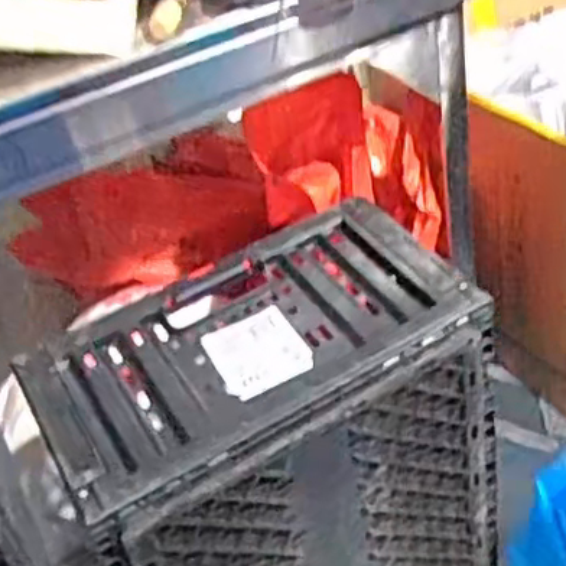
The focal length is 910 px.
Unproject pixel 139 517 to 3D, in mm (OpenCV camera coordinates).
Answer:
(-111, 181, 740)

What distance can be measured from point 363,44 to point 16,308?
2.068 feet

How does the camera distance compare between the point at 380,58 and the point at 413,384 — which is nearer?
the point at 413,384

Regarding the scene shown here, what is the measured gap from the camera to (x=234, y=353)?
2.765 feet

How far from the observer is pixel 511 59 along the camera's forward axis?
126.9 centimetres

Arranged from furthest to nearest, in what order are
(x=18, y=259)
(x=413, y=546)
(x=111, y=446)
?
(x=18, y=259) → (x=413, y=546) → (x=111, y=446)

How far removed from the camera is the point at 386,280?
0.85 m

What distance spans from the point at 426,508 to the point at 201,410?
0.931 feet

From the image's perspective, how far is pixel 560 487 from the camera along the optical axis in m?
0.41

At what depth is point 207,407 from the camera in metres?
0.80

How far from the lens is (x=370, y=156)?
4.104 feet

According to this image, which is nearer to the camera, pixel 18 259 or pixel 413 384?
pixel 413 384

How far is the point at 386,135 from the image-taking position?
1284 millimetres

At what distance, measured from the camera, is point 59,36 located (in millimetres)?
853

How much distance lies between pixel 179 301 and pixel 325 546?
27.1 centimetres

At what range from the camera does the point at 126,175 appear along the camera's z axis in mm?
1153

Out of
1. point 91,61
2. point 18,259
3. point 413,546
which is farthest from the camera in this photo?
point 18,259

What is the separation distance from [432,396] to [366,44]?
36.1 centimetres

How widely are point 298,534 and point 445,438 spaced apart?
0.17 metres

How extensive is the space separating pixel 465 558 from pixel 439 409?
0.786 ft

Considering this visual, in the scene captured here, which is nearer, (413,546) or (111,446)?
(111,446)

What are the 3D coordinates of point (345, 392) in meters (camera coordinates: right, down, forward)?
(0.054, 0.092, 0.786)

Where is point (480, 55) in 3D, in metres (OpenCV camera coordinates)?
(0.279, -0.322, 1.259)
